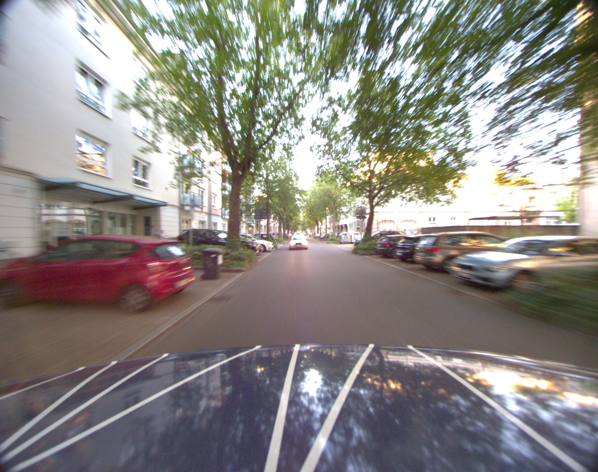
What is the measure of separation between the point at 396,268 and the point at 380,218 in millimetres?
23712

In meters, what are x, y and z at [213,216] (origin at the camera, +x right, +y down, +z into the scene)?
(-8.85, -2.00, 22.48)

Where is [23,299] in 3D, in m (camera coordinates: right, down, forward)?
(-5.17, 1.18, 4.10)

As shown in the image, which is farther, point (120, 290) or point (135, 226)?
point (135, 226)

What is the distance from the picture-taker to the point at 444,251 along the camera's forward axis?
8.18 metres

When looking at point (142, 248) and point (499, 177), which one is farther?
point (499, 177)

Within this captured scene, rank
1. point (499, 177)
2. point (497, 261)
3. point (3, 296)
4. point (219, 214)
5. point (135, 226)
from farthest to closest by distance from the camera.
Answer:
point (219, 214) → point (135, 226) → point (499, 177) → point (497, 261) → point (3, 296)

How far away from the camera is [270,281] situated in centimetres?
782

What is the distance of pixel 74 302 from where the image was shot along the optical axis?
413cm

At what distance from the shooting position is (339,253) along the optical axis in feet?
57.2

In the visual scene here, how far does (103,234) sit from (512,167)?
62.7 feet

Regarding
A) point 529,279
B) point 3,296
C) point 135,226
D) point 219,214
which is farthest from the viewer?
point 219,214

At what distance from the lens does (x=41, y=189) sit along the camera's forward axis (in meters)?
7.68

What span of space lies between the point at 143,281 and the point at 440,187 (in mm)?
11511

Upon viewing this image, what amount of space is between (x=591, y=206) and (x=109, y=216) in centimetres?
3159

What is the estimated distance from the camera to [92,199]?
1014 centimetres

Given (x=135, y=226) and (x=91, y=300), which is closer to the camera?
(x=91, y=300)

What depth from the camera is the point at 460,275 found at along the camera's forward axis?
6359 millimetres

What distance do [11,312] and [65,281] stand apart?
3.66ft

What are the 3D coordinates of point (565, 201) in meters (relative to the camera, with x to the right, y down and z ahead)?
(36.32, -4.67, 30.00)

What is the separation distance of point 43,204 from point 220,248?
22.7ft

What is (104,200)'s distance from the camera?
10.4m

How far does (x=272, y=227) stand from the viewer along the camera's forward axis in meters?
72.7
